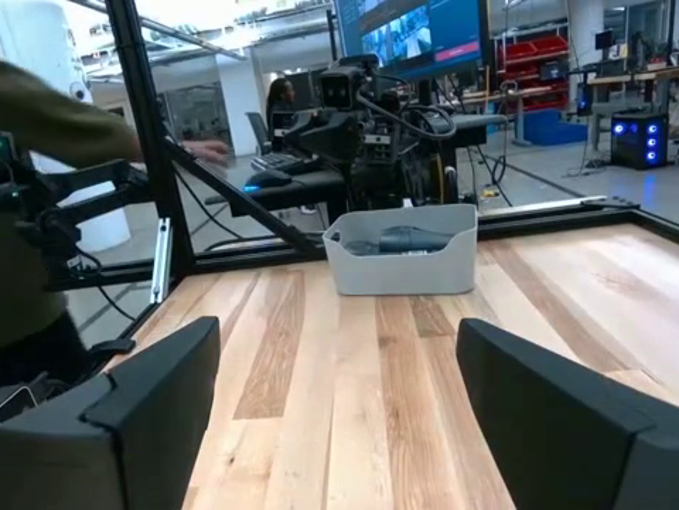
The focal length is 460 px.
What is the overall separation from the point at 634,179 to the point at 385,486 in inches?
186.84

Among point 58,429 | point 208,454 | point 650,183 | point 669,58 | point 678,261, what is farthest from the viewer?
point 669,58

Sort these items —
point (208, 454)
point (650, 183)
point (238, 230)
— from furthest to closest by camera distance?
1. point (650, 183)
2. point (238, 230)
3. point (208, 454)

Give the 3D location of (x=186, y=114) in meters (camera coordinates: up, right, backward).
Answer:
(1.515, -1.655, -4.799)

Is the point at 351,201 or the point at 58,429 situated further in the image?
the point at 351,201

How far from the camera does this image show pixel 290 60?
16.082 feet

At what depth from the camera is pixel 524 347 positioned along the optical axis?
0.297 feet

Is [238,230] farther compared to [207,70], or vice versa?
[207,70]

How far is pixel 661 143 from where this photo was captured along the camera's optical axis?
14.549 ft

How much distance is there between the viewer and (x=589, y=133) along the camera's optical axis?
5350 millimetres

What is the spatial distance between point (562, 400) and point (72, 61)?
15.885ft

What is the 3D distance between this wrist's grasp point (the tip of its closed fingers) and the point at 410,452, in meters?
0.267

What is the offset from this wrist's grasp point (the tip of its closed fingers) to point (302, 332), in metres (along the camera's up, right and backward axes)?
(-0.072, -0.045, -0.429)

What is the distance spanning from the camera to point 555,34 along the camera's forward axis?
5.113 metres

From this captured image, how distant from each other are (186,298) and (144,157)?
0.802 feet

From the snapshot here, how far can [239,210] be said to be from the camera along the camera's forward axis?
0.782 meters

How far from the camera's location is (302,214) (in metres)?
1.192

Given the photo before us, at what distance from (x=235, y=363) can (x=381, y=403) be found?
6.86 inches

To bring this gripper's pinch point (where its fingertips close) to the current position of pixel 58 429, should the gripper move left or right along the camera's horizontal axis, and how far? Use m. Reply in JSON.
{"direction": "left", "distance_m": 0.035}

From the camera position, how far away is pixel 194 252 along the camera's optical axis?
837mm

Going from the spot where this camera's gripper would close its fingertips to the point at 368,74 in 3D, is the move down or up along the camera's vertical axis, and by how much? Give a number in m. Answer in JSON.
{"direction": "up", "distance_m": 0.264}

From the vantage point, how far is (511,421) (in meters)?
0.087

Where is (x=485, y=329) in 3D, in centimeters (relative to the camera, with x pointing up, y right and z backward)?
(-1.6, 3.1, -10.0)

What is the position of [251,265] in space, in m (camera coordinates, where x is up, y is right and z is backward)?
(-0.018, -0.154, -0.785)

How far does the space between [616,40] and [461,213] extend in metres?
5.522

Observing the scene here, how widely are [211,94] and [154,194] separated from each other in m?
4.503

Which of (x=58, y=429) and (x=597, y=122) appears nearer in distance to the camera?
(x=58, y=429)
